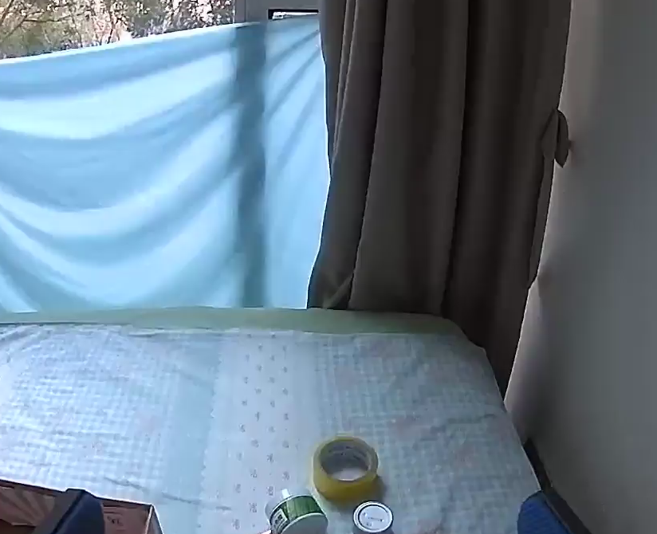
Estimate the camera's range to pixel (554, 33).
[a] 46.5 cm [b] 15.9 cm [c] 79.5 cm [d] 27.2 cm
c
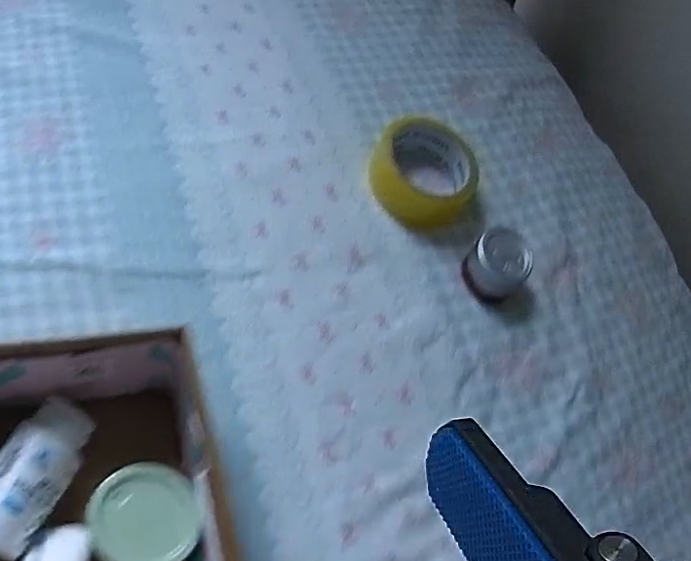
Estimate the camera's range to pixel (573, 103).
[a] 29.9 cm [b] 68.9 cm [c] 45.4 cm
b
